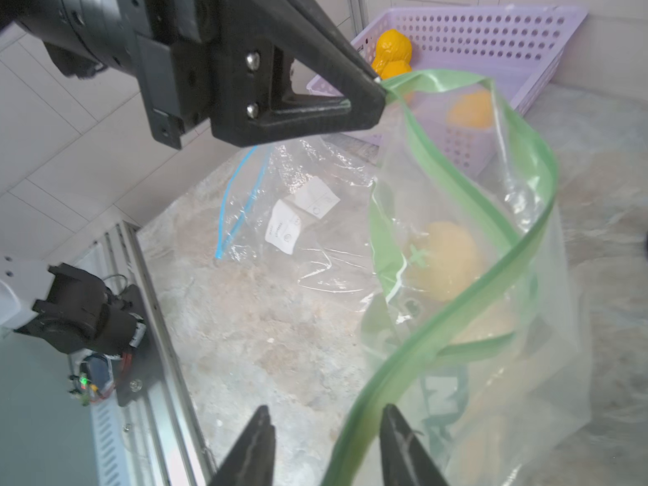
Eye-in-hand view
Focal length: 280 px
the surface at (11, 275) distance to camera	32.1 cm.
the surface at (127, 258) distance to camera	57.1 cm.
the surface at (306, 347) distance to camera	35.9 cm.
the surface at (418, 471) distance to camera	6.1 cm.
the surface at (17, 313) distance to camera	31.3 cm.
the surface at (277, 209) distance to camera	51.6 cm.
